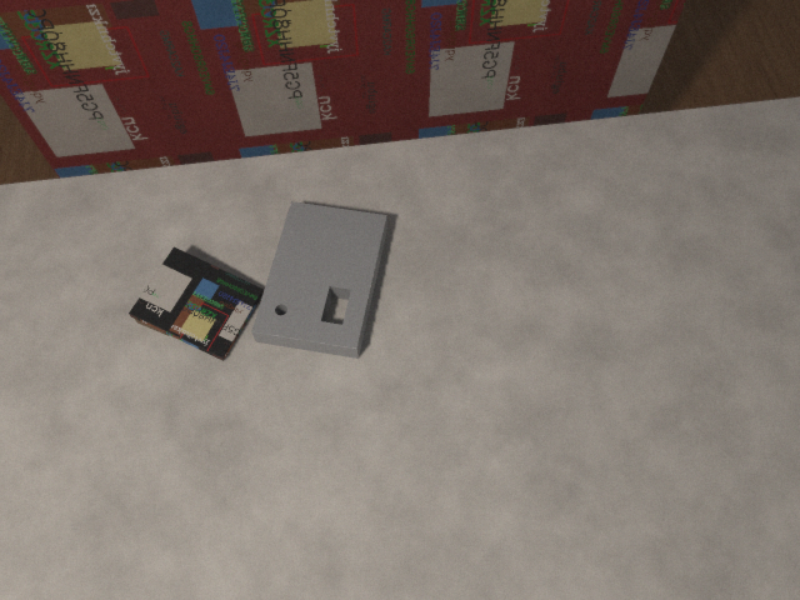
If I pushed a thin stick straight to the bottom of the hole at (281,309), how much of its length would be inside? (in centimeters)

1.6

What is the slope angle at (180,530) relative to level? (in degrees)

0

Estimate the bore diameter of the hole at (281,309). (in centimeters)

1.2

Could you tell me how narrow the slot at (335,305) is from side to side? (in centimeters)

2.2

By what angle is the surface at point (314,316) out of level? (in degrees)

1

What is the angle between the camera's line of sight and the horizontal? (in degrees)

62

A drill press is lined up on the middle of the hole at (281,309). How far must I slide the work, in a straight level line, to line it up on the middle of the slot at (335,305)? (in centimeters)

5.4

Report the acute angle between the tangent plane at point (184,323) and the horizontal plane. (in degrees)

10

